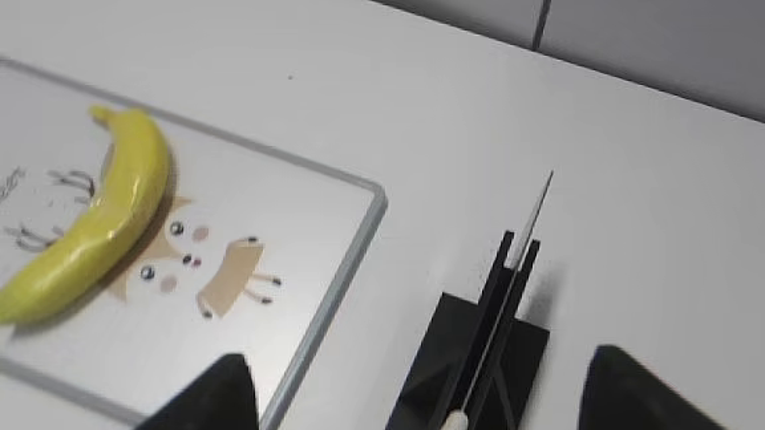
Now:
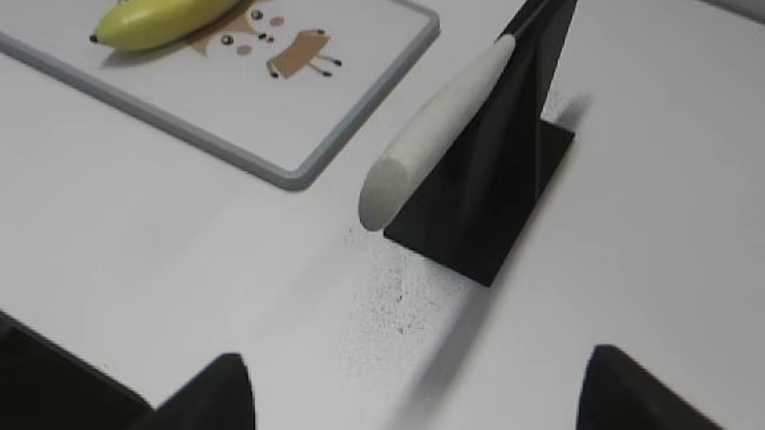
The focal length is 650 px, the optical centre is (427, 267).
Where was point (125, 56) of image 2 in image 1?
[35, 323]
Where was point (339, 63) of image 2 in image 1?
[278, 281]
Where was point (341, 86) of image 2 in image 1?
[285, 315]
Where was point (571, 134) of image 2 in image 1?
[545, 333]
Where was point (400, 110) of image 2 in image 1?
[353, 330]
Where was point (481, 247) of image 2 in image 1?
out of view
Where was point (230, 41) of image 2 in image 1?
[151, 274]
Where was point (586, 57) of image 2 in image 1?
[550, 212]
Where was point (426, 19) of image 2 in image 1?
[371, 195]
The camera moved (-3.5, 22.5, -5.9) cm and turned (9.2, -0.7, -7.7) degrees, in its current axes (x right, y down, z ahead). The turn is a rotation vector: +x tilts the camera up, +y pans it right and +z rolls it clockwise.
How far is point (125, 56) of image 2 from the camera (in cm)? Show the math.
Same point in image 1: (35, 323)
Lens distortion: small
With the camera's turn undone = (35, 323) rotated by (-9.2, 0.7, 7.7) degrees = (27, 375)
Parallax in y = 375 − 56 = 319 px
Pixels from centre = 375 − 267 = 108 px
Depth = (focal length × move down − pixels from centre × move ahead) ÷ parallax = (650 × 22.5 − 108 × (-5.9)) ÷ 319 = (14625 − (-637.2)) ÷ 319 = 15262.2 ÷ 319 = 47.8 cm
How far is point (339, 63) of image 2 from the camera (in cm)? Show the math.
Same point in image 1: (278, 281)
Lens distortion: small
With the camera's turn undone = (278, 281) rotated by (-9.2, 0.7, 7.7) degrees = (277, 366)
Parallax in y = 366 − 63 = 303 px
Pixels from centre = 366 − 267 = 99 px
Depth = (focal length × move down − pixels from centre × move ahead) ÷ parallax = (650 × 22.5 − 99 × (-5.9)) ÷ 303 = (14625 − (-584.1)) ÷ 303 = 15209.1 ÷ 303 = 50.2 cm
